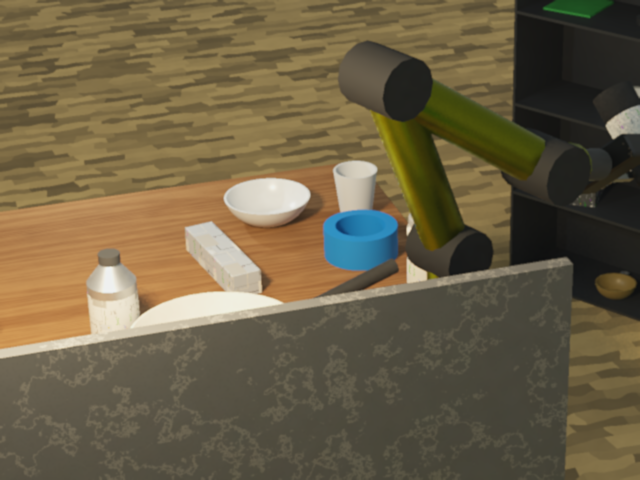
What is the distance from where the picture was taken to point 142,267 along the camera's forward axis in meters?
2.562

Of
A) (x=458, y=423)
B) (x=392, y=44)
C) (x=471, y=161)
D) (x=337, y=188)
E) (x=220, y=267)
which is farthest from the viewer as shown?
(x=392, y=44)

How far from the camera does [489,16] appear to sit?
5.456 m

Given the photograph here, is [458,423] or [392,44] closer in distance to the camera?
[458,423]

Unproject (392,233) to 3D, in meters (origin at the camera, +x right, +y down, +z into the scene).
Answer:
(0.108, -0.010, 2.532)

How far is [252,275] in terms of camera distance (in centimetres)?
245.7

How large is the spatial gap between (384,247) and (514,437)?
466mm

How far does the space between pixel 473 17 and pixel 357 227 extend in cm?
296.4

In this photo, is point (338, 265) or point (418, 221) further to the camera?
point (338, 265)

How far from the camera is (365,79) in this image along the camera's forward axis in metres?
1.993

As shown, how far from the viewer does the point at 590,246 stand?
3.880 metres

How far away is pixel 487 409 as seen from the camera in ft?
6.974

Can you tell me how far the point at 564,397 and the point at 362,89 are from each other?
0.481 meters

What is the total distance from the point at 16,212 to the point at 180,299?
0.498m

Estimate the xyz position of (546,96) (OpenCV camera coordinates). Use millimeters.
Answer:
(489, -310, 3679)

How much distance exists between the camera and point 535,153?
2.097 m

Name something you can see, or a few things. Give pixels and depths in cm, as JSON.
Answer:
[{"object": "cup", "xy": [355, 185], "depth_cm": 264.2}, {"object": "bottle", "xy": [112, 294], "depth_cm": 228.8}]

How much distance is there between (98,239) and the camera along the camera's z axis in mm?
2653
